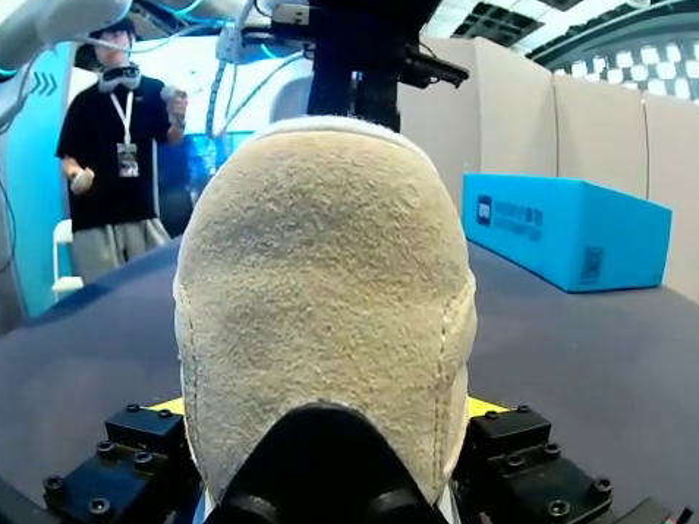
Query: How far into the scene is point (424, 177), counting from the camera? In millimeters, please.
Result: 68 mm.
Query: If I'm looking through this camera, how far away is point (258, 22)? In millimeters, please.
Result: 129 mm.
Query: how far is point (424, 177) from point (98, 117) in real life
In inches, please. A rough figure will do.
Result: 46 in.
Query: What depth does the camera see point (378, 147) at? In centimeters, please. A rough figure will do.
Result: 7 cm.
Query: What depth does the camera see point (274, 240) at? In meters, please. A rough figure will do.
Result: 0.06 m.
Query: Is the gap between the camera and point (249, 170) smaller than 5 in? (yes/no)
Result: Yes.
